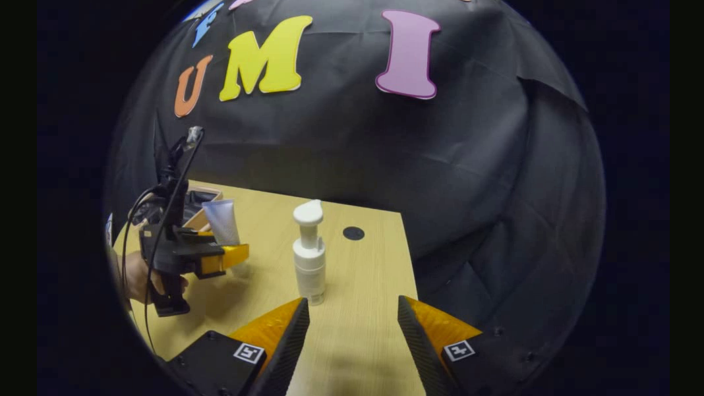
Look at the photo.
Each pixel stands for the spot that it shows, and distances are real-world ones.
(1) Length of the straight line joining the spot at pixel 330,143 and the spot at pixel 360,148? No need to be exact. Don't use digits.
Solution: nine centimetres
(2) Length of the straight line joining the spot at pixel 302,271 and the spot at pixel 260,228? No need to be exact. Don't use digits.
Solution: thirty-one centimetres
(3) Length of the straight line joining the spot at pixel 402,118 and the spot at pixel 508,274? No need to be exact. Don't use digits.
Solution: seventy-three centimetres
